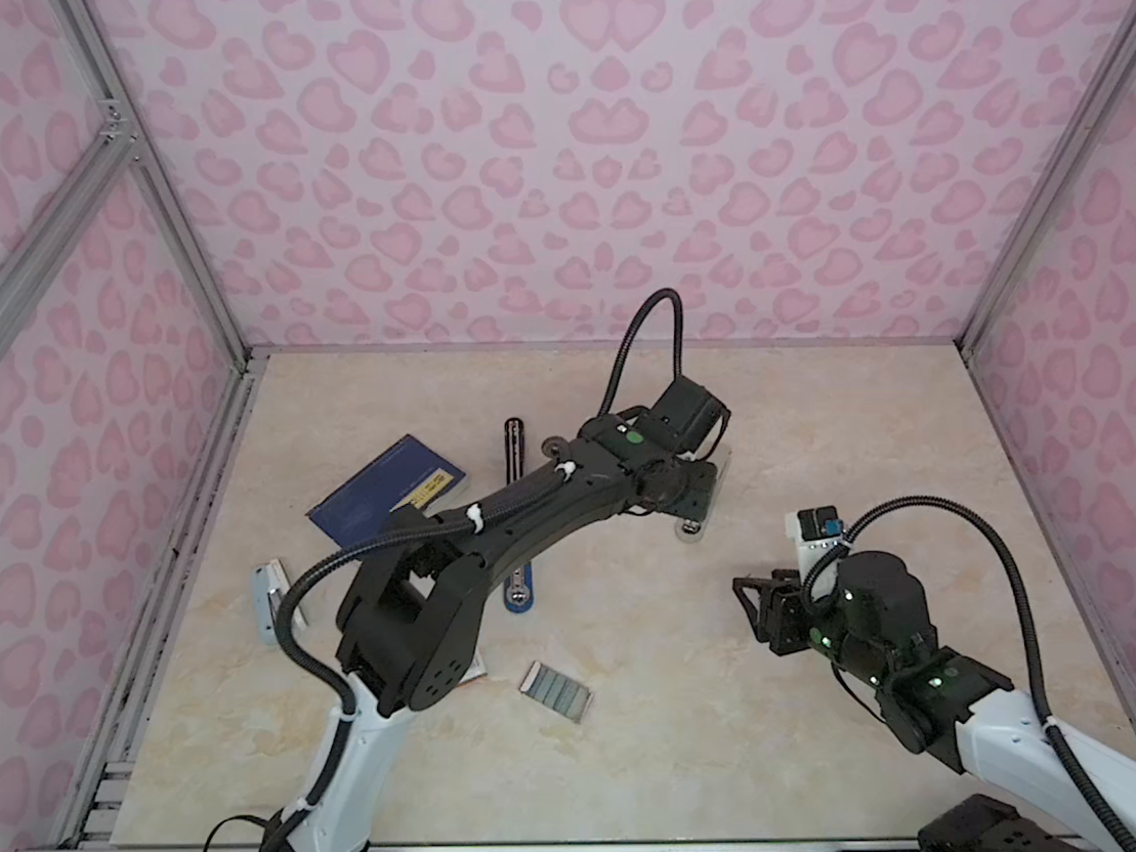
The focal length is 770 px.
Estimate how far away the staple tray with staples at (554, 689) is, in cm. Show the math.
Edges: (521, 672), (586, 706)
True size ≈ 8.3 cm
Apparent size = √((586 − 521)² + (706 − 672)²) = 73 px
Distance from the camera = focal length × true size ÷ apparent size = 770 × 8.3 ÷ 73 = 87.5 cm
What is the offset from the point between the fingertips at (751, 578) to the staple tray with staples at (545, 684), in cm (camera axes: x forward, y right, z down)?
2.4, -23.2, 12.8
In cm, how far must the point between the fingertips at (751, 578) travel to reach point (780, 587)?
9.0
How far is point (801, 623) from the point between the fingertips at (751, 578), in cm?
11.1
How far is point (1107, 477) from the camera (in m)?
0.986
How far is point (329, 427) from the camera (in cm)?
113.1
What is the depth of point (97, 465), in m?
0.918
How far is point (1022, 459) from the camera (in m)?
1.150
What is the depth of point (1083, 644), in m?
0.929
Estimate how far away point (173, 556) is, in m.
1.043
